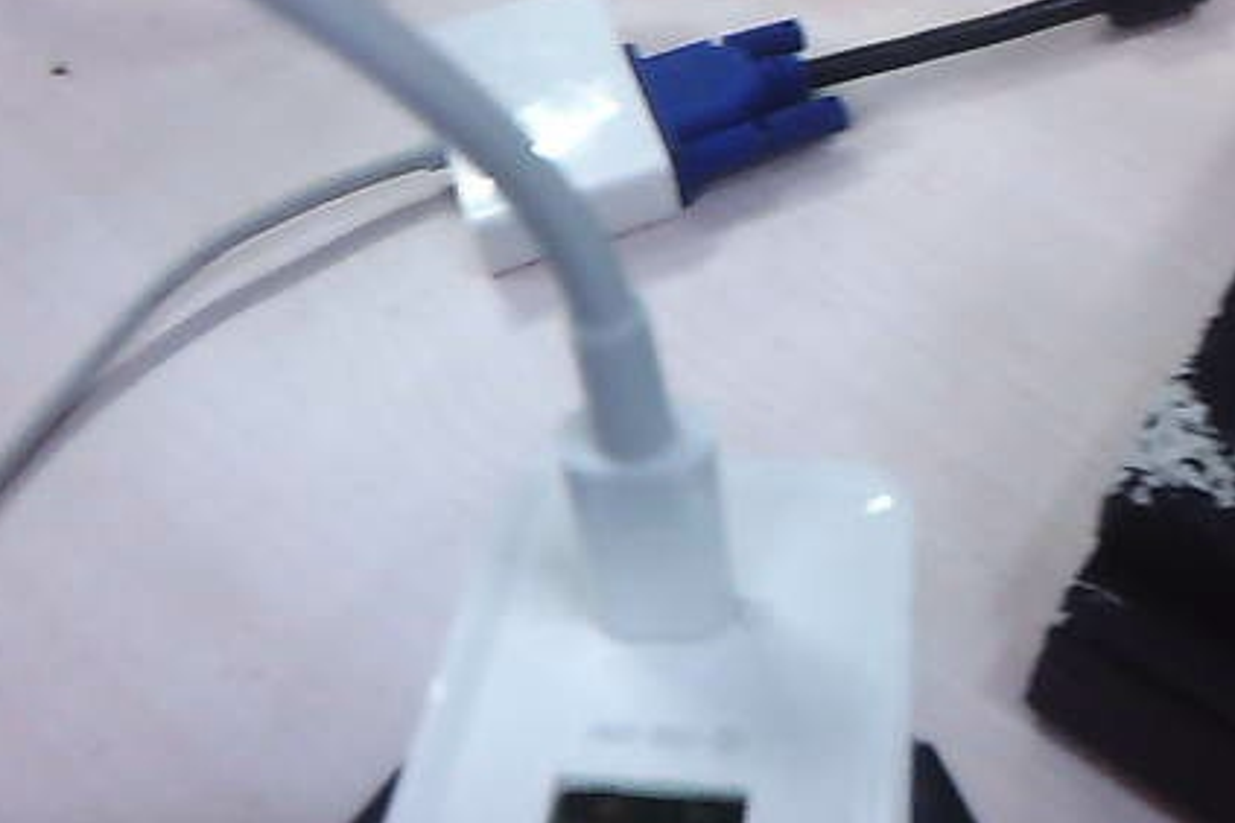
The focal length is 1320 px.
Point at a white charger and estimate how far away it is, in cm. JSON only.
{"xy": [643, 795], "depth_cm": 8.1}
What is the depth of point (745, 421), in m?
0.230
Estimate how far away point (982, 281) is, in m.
0.245
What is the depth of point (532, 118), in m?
0.257
